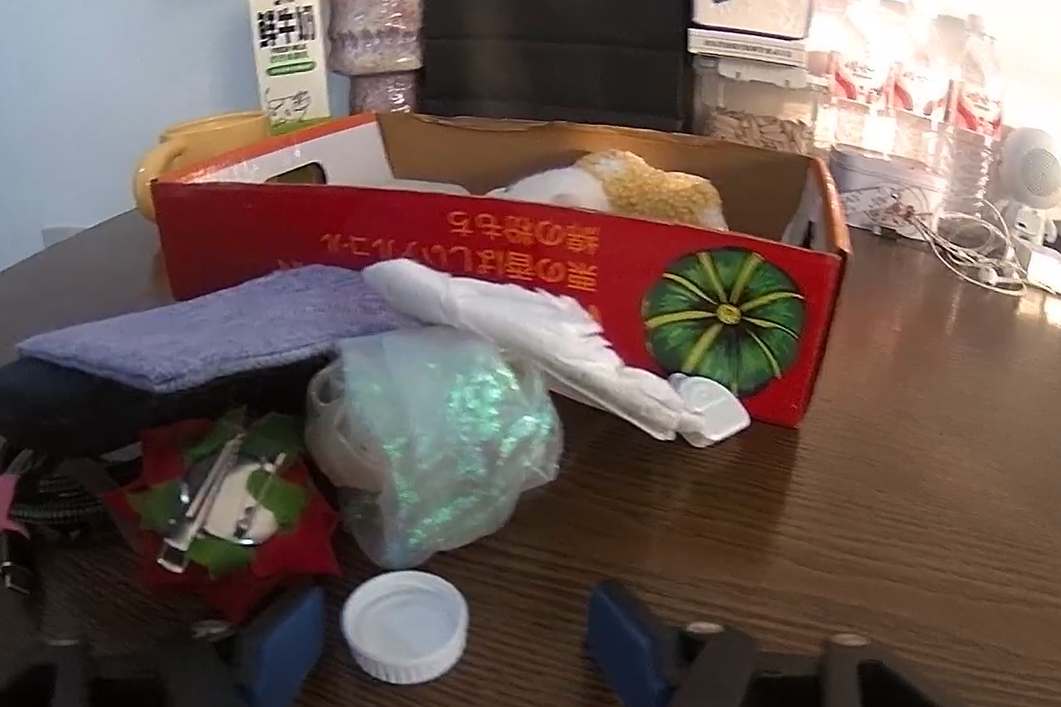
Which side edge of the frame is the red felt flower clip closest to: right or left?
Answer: left
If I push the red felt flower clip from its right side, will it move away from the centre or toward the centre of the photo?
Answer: away from the centre
